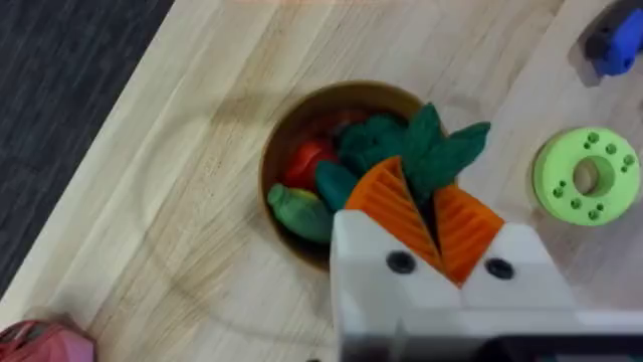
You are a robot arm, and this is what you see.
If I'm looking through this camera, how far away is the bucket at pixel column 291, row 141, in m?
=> about 0.293 m
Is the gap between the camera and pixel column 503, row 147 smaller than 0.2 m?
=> no
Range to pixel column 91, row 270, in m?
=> about 0.355 m
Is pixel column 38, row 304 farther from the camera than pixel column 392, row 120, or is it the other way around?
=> pixel column 38, row 304
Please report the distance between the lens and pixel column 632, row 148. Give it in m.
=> about 0.360 m
